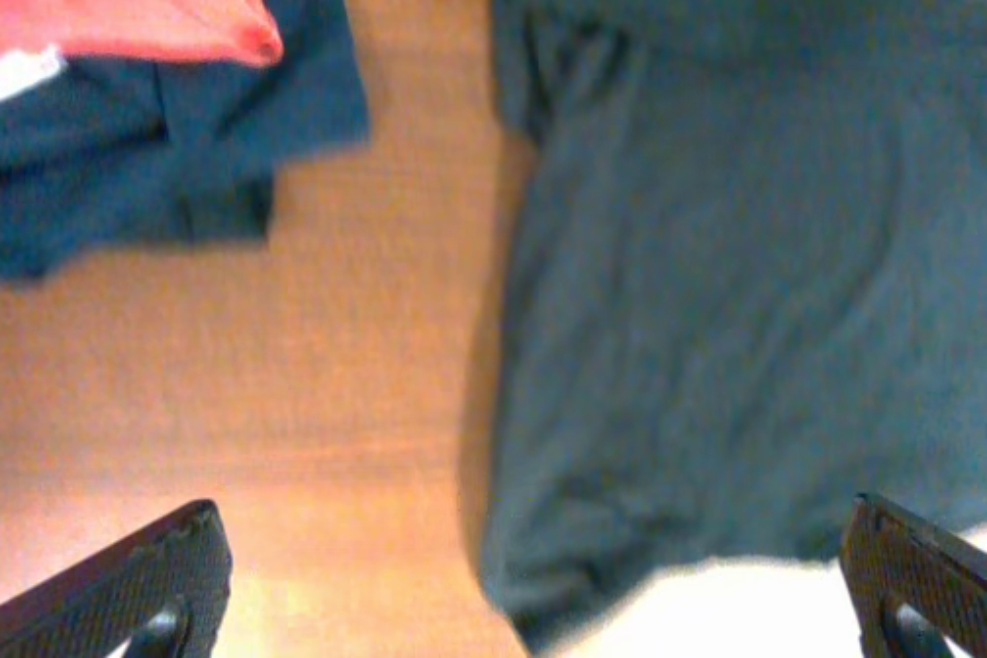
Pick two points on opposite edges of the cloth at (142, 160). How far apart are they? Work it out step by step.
Real span ≈ 9.2 cm
Edge pixels: (106, 59), (170, 238)
Apparent span = sqrt((170 - 106)^2 + (238 - 59)^2) = 190 px
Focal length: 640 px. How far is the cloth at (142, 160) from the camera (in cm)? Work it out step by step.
Distance = focal length * real span / apparent span = 640 * 9.2 / 190 = 31.0 cm
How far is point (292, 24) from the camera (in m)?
0.351
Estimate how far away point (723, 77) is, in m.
0.431
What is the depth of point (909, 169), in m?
0.457
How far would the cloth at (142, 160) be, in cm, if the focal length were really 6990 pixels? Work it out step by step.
Distance = focal length * real span / apparent span = 6990 * 9.2 / 190 = 338.5 cm
